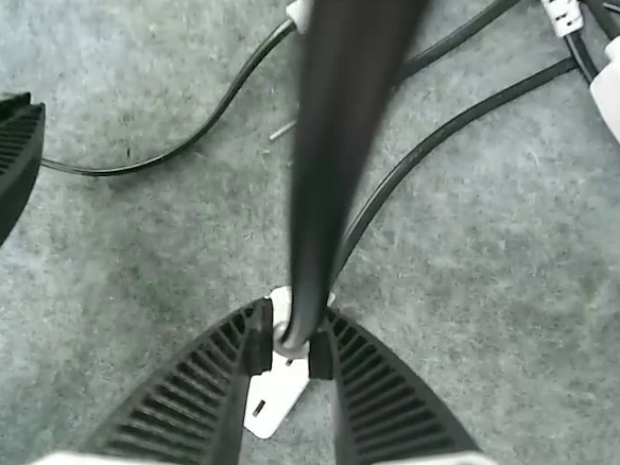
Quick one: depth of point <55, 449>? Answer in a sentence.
It's 20.0 centimeters away.

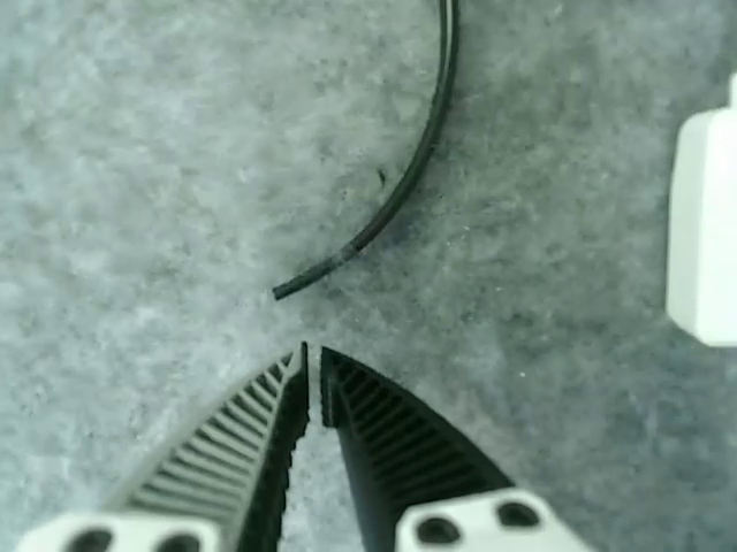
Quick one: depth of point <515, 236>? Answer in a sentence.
It's 12.8 centimeters away.

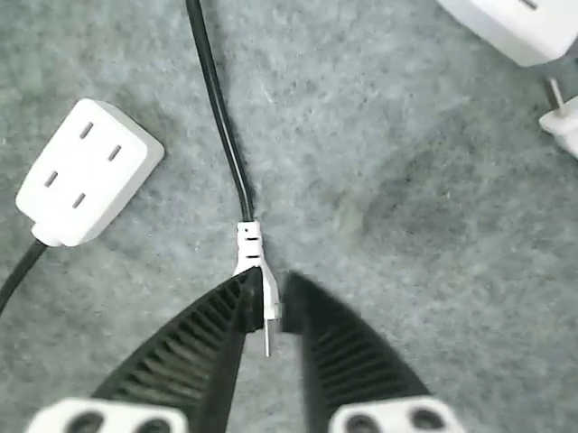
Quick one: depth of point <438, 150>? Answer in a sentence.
It's 15.6 centimeters away.

